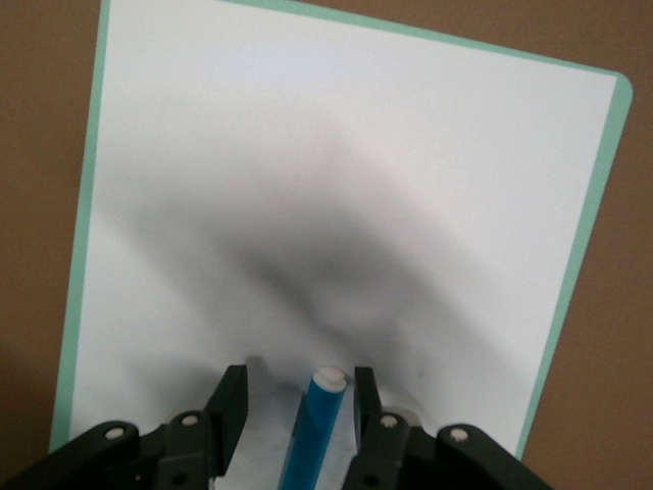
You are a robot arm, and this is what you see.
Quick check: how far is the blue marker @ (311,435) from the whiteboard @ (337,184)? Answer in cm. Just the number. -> 11.1
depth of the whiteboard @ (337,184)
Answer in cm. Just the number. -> 17.0
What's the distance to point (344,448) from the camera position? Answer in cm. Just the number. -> 18.6
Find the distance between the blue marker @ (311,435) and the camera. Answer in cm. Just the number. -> 17.4
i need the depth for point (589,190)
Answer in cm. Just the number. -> 17.0
